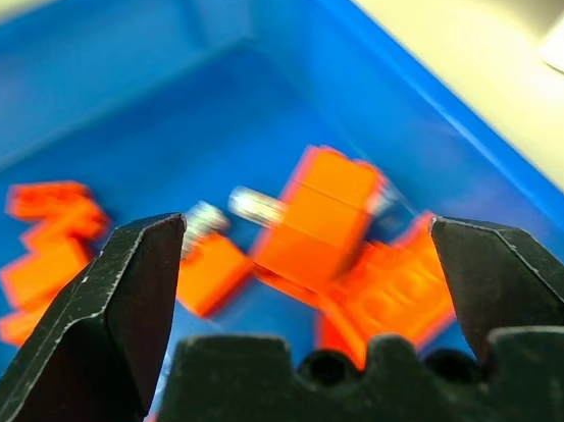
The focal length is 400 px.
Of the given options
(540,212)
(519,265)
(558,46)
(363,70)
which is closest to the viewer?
(519,265)

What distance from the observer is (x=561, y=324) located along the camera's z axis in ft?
0.197

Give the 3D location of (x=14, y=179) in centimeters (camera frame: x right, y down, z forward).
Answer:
(-13.4, -1.6, 20.0)

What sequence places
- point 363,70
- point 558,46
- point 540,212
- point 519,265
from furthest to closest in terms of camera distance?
point 558,46
point 363,70
point 540,212
point 519,265

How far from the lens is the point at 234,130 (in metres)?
0.211

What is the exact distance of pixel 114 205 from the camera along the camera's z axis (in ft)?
0.638

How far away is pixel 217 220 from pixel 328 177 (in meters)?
0.051

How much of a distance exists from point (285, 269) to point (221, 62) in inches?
5.29

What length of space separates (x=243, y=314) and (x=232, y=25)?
14.9cm

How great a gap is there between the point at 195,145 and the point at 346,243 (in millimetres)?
101

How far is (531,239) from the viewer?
73mm

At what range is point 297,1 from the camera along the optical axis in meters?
0.180

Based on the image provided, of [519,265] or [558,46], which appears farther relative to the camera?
[558,46]

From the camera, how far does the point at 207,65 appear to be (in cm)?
22.2

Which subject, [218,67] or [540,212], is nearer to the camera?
[540,212]

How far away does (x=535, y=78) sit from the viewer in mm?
221

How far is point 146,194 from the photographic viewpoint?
0.196 meters

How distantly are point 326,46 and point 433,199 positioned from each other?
8.0 cm

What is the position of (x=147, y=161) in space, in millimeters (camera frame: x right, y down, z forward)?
(-69, -25, 205)

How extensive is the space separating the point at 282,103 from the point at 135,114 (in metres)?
0.078

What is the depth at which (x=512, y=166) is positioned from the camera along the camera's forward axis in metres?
0.129

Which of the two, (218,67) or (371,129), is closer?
(371,129)

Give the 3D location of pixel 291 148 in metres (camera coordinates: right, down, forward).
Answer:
(0.005, -0.032, 0.205)
